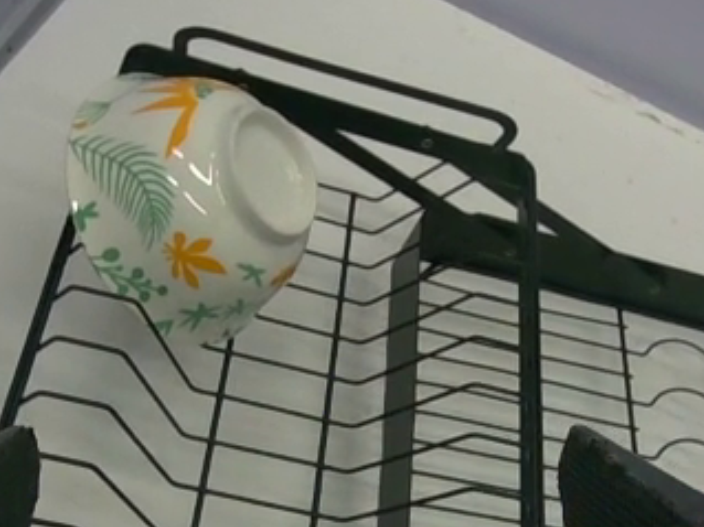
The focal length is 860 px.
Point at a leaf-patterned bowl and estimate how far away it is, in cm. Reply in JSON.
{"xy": [193, 184], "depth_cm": 31.1}
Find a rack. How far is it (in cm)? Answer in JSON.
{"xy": [305, 514], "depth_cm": 43.7}
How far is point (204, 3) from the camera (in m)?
0.598
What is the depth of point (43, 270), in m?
0.465
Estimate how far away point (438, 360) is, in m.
0.500
